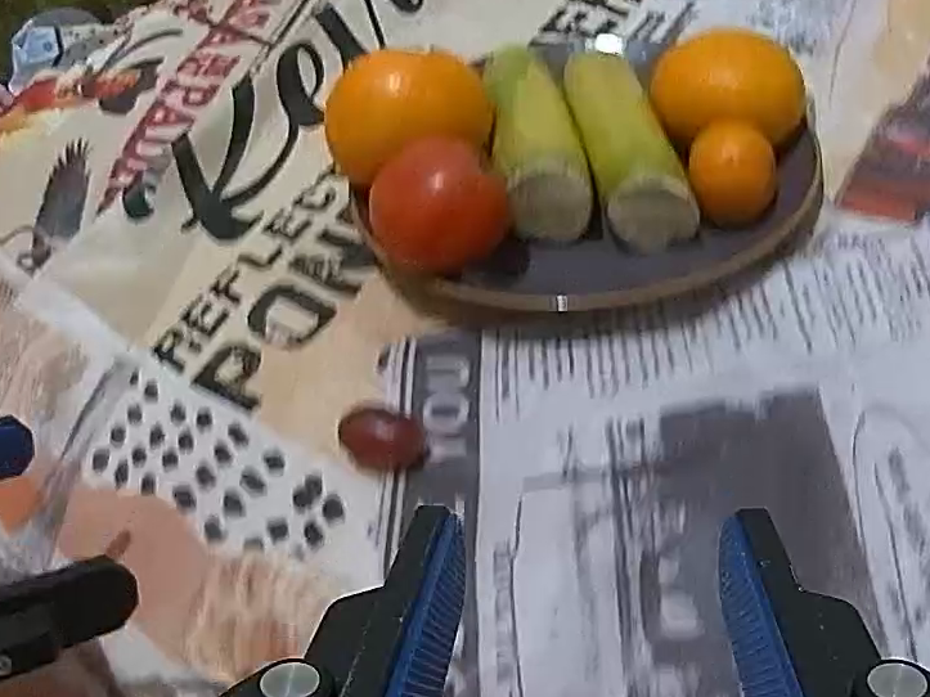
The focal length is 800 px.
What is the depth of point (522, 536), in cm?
22.8
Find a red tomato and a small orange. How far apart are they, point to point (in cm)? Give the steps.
Red tomato: at (432, 210), depth ≈ 26.0 cm
Small orange: at (733, 163), depth ≈ 28.2 cm
Offset across the image ≈ 10.7 cm
Depth offset = 28.2 - 26.0 = 2.2 cm
Distance = √(offset across the image² + depth offset²) = √(10.7² + 2.2²) = 10.9 cm
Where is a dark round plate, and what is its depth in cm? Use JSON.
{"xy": [591, 274], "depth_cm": 28.9}
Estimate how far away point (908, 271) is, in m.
0.28
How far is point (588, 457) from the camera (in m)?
0.25
